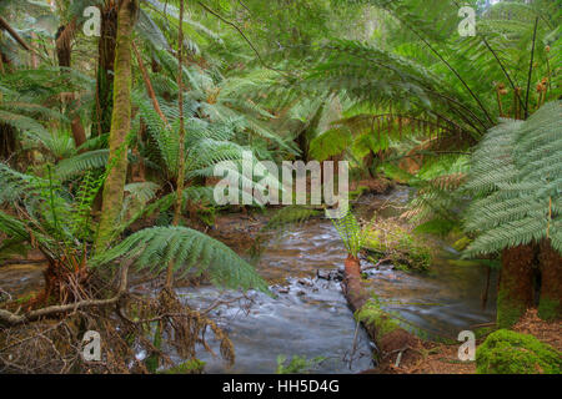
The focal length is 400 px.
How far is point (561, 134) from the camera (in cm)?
327.8
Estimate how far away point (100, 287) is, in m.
4.001
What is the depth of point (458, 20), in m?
4.737
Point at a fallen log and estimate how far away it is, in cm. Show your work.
Location: (380, 324)
Endpoints: (345, 262), (406, 367)
Size in the image = sqrt((406 - 345)**2 + (367 - 262)**2) = 121 px
Physical size ~ 134.7 cm
Depth = focal length * physical size / size in the image = 400 * 134.7 / 121 = 445.3 cm
